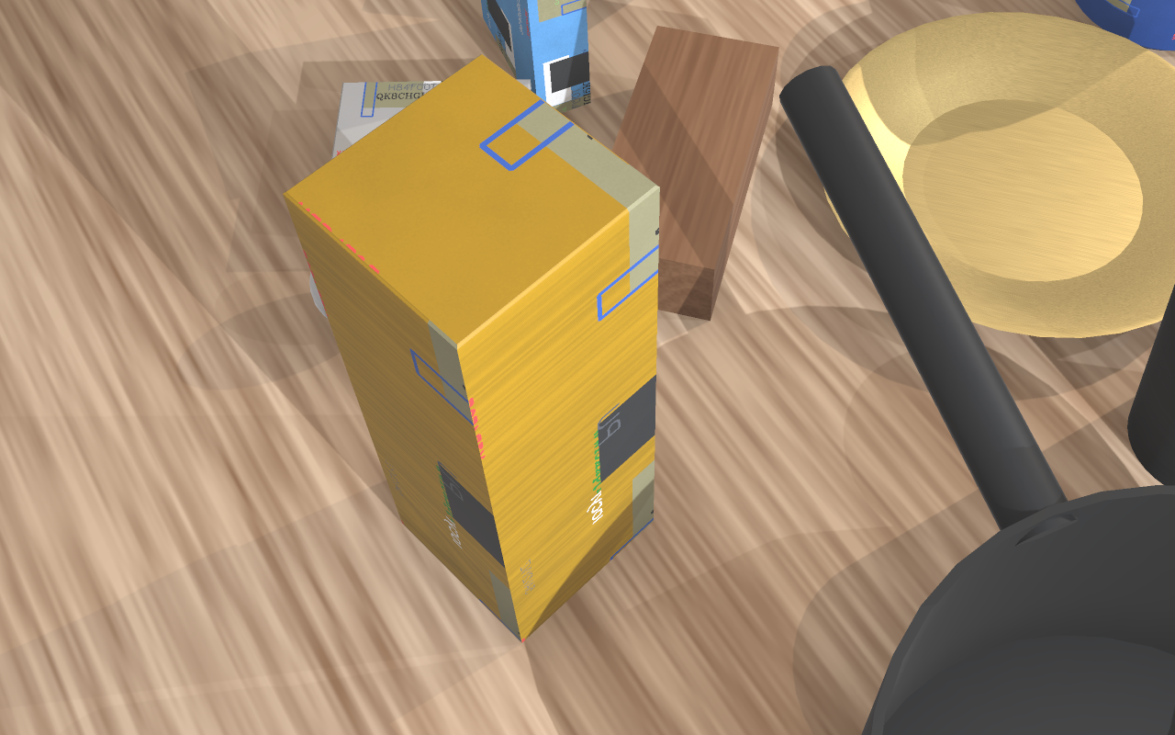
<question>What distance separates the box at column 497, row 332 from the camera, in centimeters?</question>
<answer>About 32.7 cm from the camera.</answer>
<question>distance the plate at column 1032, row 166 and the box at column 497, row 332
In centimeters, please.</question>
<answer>My estimate is 36.6 cm.</answer>
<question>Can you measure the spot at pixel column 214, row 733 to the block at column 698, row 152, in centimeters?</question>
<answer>Somewhere around 30.7 cm.</answer>
